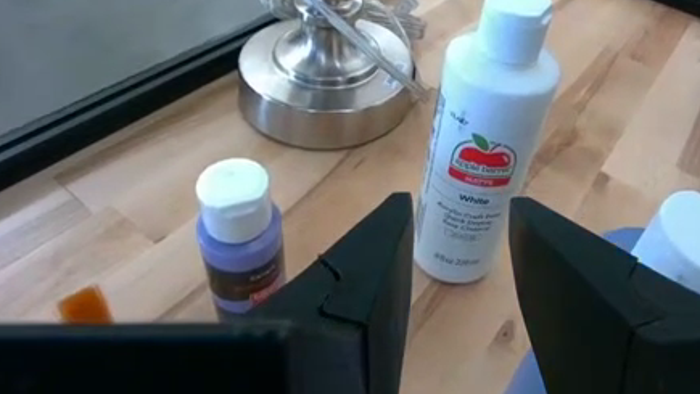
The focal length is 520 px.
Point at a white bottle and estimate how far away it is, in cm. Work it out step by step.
Pixel: (486, 137)
Opposite edges: (433, 123), (537, 144)
Size in the image = sqrt((537 - 433)^2 + (144 - 123)^2) = 106 px
Actual size ≈ 4.6 cm
Distance from the camera = focal length * actual size / size in the image = 520 * 4.6 / 106 = 22.6 cm
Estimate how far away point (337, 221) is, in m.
0.312
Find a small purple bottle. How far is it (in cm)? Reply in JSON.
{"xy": [237, 235], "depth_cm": 19.9}
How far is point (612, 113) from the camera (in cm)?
42.7
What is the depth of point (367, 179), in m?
0.341
